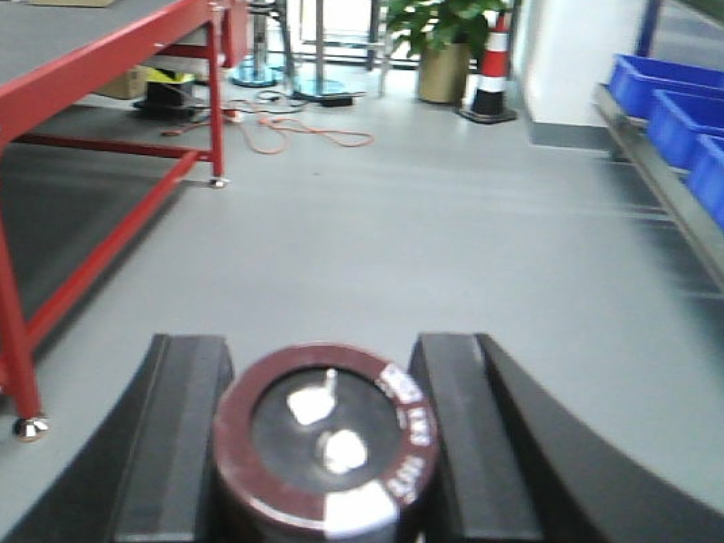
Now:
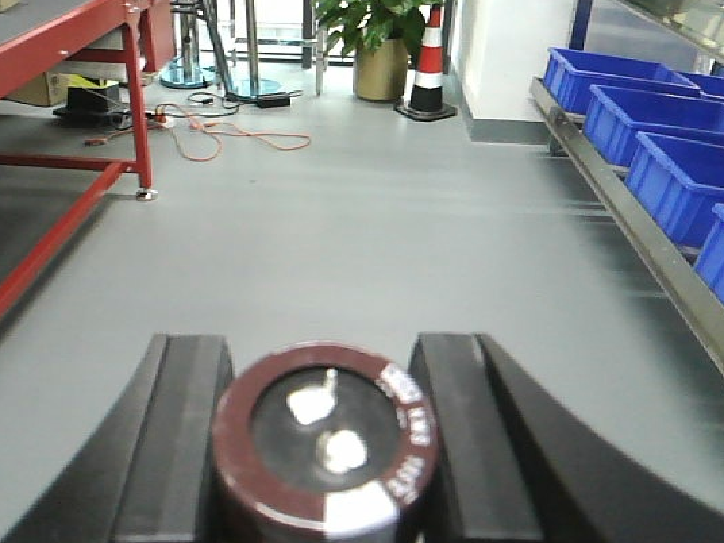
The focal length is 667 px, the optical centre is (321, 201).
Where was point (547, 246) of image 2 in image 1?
[605, 246]
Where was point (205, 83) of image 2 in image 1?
[274, 81]
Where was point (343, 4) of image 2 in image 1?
[410, 9]
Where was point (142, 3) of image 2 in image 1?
[225, 3]
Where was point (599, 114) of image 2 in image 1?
[662, 118]
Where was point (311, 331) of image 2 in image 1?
[372, 312]
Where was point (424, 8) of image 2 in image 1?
[490, 14]
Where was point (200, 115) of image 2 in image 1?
[268, 112]
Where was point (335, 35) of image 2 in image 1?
[400, 39]
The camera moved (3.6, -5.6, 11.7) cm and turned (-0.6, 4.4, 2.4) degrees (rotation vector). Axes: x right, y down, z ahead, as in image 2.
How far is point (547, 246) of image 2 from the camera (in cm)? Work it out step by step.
Match in image 1: (605, 246)
Lens distortion: small
Corrected for the turn = (605, 246) rotated by (0.6, -4.4, -2.4) degrees = (548, 227)
Shift in y = 227 − 246 = -19 px
Pixels from centre = 227 − 201 = 26 px
Depth = (focal length × move down − pixels from centre × move ahead) ÷ shift = (667 × (-5.6) − 26 × 11.7) ÷ (-19) = (-3735.2 − 304.2) ÷ (-19) = -4039.4 ÷ (-19) = 212.6 cm
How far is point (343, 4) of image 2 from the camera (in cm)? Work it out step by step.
Match in image 1: (410, 9)
Lens distortion: small
Corrected for the turn = (410, 9) rotated by (0.6, -4.4, -2.4) degrees = (350, 0)
Shift in x = 350 − 343 = 7 px, too small to triangulate
Estimated depth ≈ 316.2 cm
